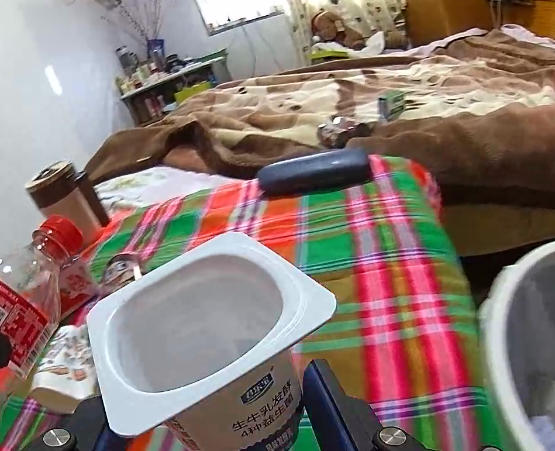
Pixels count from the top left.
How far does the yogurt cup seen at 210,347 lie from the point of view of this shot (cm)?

Roughly 11.2 centimetres.

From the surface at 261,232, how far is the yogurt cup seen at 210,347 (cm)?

The distance is about 27.3 centimetres.

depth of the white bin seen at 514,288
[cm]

Estimated at 22.1 centimetres.

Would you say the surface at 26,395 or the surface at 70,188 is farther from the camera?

It's the surface at 70,188.

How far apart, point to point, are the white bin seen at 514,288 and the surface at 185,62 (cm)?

265.7 centimetres

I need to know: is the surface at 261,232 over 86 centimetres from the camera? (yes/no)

No

